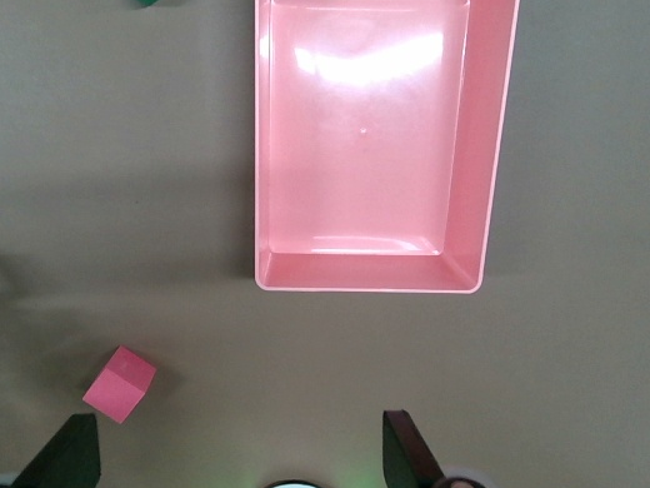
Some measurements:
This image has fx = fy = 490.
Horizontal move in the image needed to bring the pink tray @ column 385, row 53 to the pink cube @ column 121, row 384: left.
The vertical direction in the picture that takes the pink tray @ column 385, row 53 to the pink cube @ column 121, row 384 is down.
